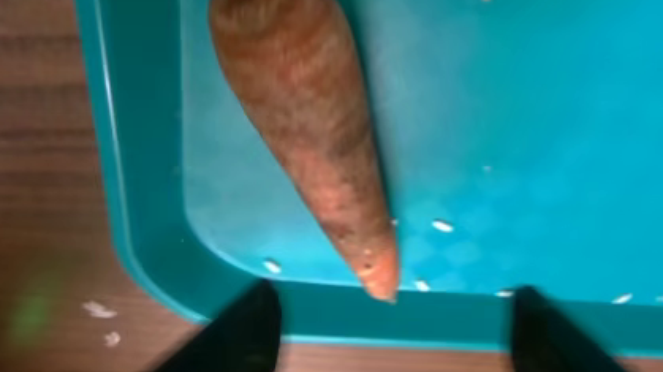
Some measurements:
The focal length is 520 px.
side offset the carrot located at (277,19) (millimetres; use signs: + is right)	-20
